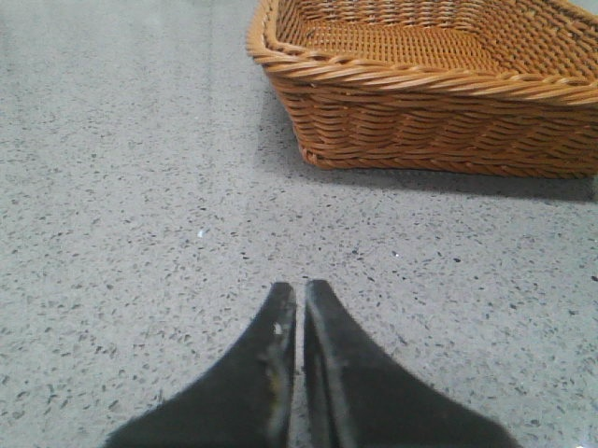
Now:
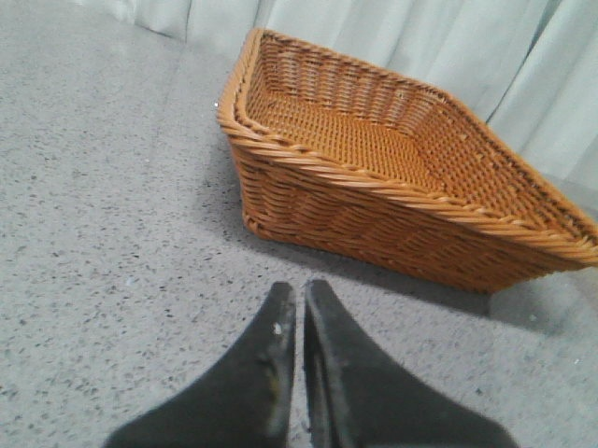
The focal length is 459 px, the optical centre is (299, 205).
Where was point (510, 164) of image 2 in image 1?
[593, 29]
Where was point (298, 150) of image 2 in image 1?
[338, 62]
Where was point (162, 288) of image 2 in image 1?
[233, 234]
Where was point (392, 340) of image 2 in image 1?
[485, 242]
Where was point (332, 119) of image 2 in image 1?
[378, 34]
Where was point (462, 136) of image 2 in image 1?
[530, 13]
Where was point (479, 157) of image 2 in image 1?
[554, 30]
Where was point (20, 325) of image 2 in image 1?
[107, 289]
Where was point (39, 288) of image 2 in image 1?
[118, 254]
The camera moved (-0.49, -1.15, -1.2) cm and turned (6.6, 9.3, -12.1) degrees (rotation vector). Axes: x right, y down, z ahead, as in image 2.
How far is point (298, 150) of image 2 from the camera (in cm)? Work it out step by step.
Match in image 1: (338, 62)
Lens distortion: small
Corrected for the turn = (338, 62) rotated by (-6.6, -9.3, 12.1) degrees = (286, 122)
Shift in y = 122 - 150 = -28 px
Pixels from centre = 122 - 205 = -83 px
Depth = (focal length * move down - pixels from centre * move ahead) / shift = (459 * (-1.15) - (-83) * (-1.2)) / (-28) = (-527.85 - 99.6) / (-28) = -627.45 / (-28) = 22.4 cm
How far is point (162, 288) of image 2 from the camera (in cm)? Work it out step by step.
Match in image 1: (233, 234)
Lens distortion: small
Corrected for the turn = (233, 234) rotated by (-6.6, -9.3, 12.1) degrees = (143, 266)
Shift in y = 266 - 288 = -22 px
Pixels from centre = 266 - 205 = 61 px
Depth = (focal length * move down - pixels from centre * move ahead) / shift = (459 * (-1.15) - 61 * (-1.2)) / (-22) = (-527.85 - (-73.2)) / (-22) = -454.65 / (-22) = 20.7 cm
